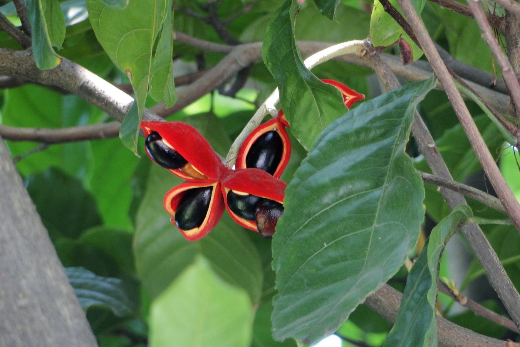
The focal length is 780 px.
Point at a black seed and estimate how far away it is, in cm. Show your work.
Location: (265, 152)
Edges: (255, 167), (278, 133)
Size in the image = √((278 - 255)² + (167 - 133)²) = 41 px
Physical size ≈ 2.2 cm
Distance from the camera = focal length · physical size / size in the image = 780 · 2.2 / 41 = 41.9 cm
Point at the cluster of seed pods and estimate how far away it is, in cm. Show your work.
Location: (222, 181)
Edges: (164, 196), (364, 96)
Size in the image = √((364 - 164)² + (196 - 96)²) = 224 px
Physical size ≈ 11.8 cm
Distance from the camera = focal length · physical size / size in the image = 780 · 11.8 / 224 = 41.1 cm
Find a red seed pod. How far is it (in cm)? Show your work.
Location: (181, 150)
Edges: (141, 125), (221, 175)
Size in the image = √((221 - 141)² + (175 - 125)²) = 94 px
Physical size ≈ 4.9 cm
Distance from the camera = focal length · physical size / size in the image = 780 · 4.9 / 94 = 40.7 cm
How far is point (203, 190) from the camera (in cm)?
41.8
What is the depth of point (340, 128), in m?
0.371
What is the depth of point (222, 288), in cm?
56.5
